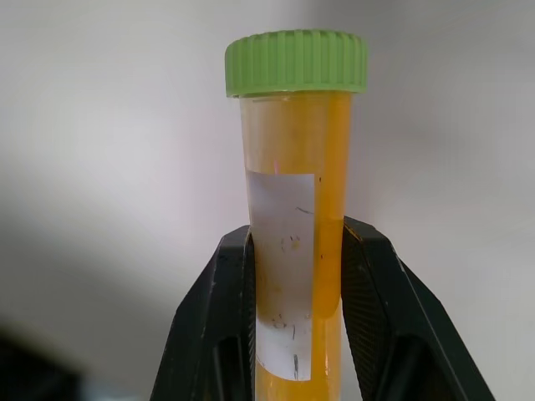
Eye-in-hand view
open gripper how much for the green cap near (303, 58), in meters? Measured across, the green cap near (303, 58) comes to 0.011 meters.
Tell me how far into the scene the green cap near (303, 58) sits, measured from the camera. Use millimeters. The range from the camera to the green cap near (303, 58) is 63 millimeters.
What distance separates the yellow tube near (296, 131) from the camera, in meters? The yellow tube near (296, 131) sits 0.069 meters from the camera.
